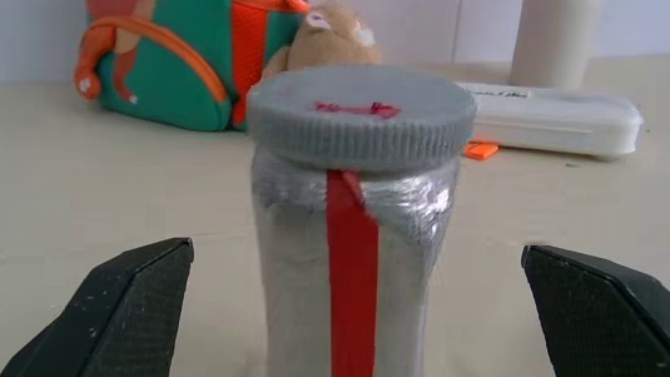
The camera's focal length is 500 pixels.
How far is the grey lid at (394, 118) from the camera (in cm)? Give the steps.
Physical size: about 4.2 cm
Endpoints: (248, 118), (474, 118)
Apparent size = 474 - 248 = 226 px
Distance from the camera = focal length * physical size / apparent size = 500 * 4.2 / 226 = 9.3 cm
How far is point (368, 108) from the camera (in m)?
0.090
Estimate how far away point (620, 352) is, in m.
0.070
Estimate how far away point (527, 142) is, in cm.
37.5
